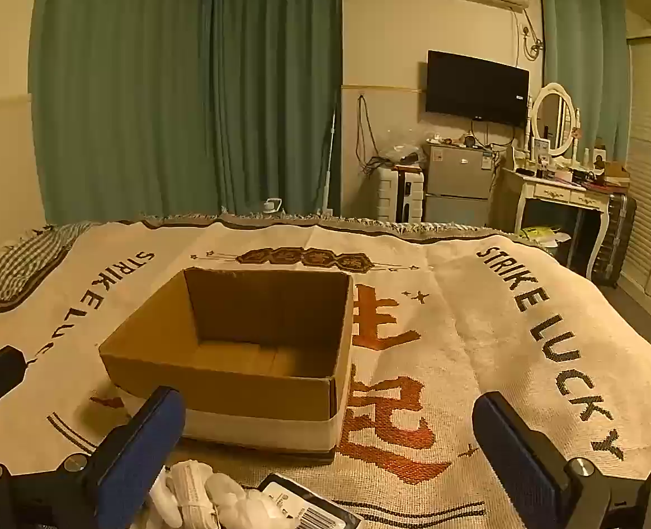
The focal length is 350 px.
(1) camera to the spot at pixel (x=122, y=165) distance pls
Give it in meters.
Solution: About 1.36 meters.
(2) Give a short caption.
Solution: An open cardboard box rests on a "Strike Lucky" blanket between two gripper fingers.
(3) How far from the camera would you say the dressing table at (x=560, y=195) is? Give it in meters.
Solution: About 1.77 meters.
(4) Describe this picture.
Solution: Two dark gripper fingers reach over a patterned cream blanket with an open cardboard box on it, in a room with green curtains, a wall-mounted TV and a white dressing table.
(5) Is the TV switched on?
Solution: No, the TV screen is dark.
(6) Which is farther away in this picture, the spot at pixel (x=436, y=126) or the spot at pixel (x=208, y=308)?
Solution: The spot at pixel (x=436, y=126).
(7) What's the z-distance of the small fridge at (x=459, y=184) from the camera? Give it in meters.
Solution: About 1.92 meters.
